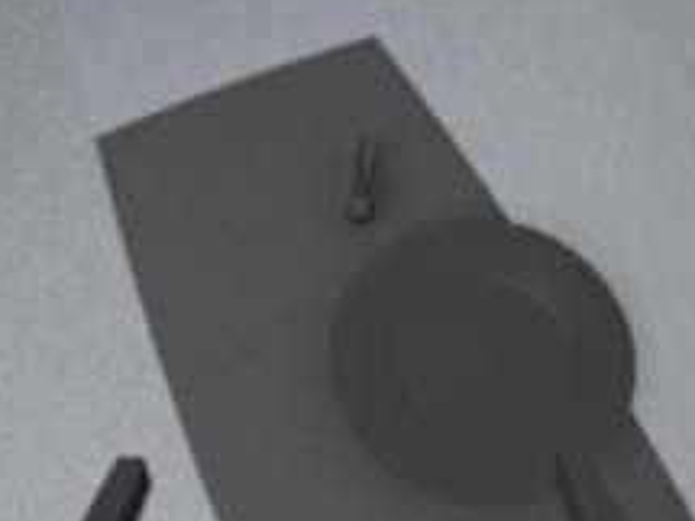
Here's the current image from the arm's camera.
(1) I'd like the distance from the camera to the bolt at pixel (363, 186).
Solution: 44.1 cm
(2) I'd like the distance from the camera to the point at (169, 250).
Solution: 43.9 cm
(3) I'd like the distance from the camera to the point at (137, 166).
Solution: 48.2 cm
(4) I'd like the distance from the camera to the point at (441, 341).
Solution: 39.0 cm
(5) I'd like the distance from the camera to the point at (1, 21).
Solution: 208.1 cm
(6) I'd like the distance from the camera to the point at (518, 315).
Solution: 39.6 cm
